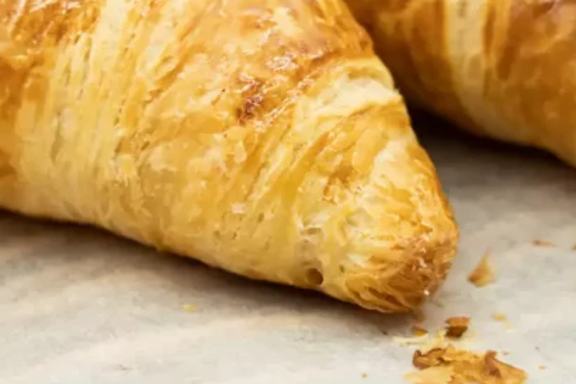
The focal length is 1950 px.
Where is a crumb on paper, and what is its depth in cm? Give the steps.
Position in the image: (475, 367)
Endpoints: (413, 352), (523, 381)
Apparent size = √((523 - 413)² + (381 - 352)²) = 114 px
Physical size ≈ 1.4 cm
Distance from the camera = focal length × physical size / apparent size = 1950 × 1.4 / 114 = 23.9 cm
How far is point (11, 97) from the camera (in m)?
0.266
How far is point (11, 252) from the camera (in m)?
0.275
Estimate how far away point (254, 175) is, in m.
0.254
